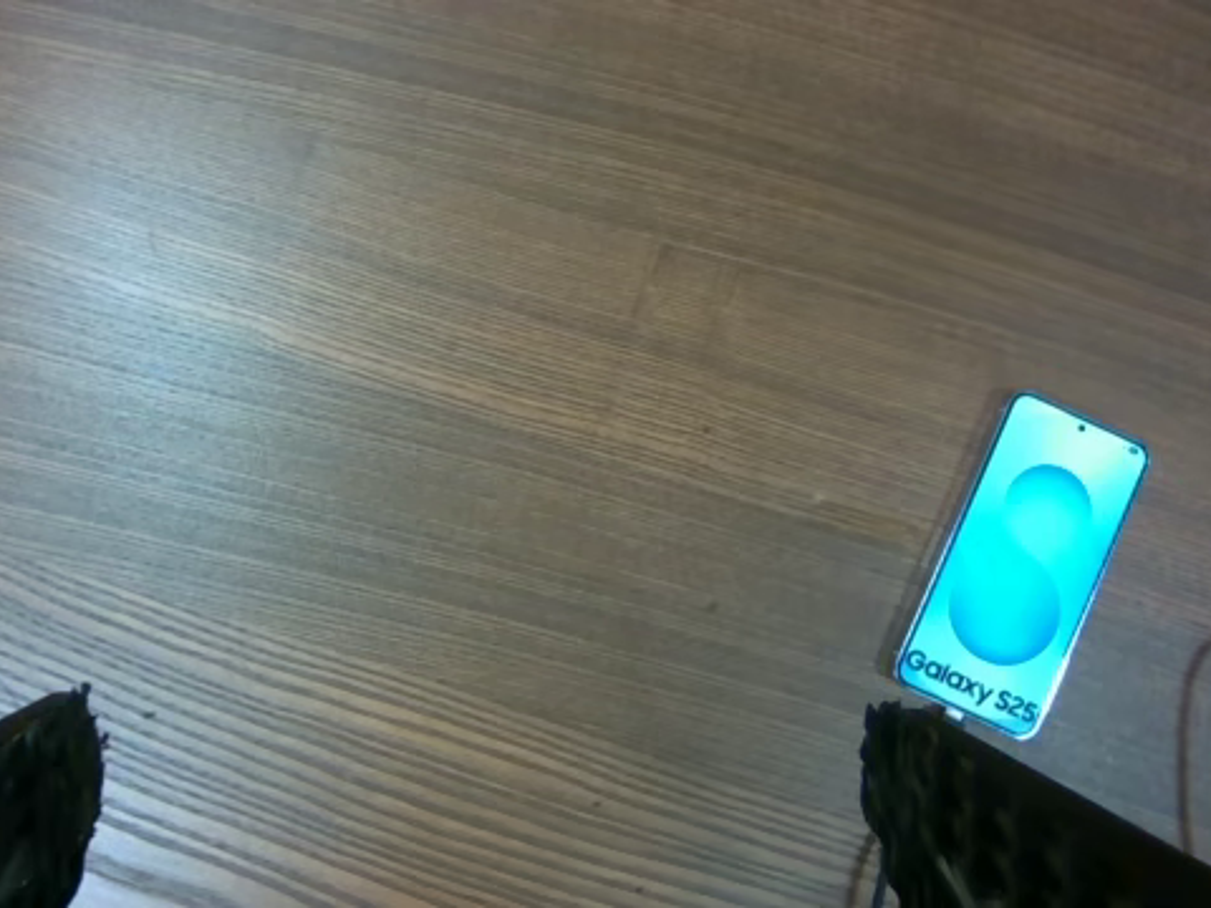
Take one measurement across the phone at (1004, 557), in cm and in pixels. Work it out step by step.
Actual size ≈ 7.0 cm
Edge pixels: (950, 535), (1092, 594)
Apparent size = √((1092 − 950)² + (594 − 535)²) = 154 px
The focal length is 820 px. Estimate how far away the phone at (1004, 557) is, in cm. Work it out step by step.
Distance from the camera = focal length × actual size / apparent size = 820 × 7.0 / 154 = 37.3 cm
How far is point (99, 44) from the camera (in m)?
0.376
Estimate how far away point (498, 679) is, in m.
0.367
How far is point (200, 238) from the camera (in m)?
0.373
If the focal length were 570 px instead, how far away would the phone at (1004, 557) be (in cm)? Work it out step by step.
Distance from the camera = focal length × actual size / apparent size = 570 × 7.0 / 154 = 25.9 cm
